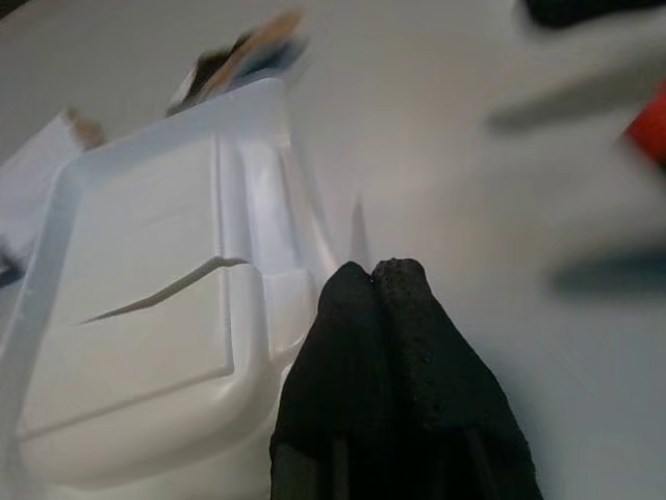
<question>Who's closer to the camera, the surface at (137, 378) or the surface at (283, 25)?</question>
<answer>surface at (137, 378)</answer>
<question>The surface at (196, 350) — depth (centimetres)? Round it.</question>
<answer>10</answer>
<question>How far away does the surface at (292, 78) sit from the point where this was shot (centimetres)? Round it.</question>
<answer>24</answer>
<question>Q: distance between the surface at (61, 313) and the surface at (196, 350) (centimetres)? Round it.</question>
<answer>6</answer>
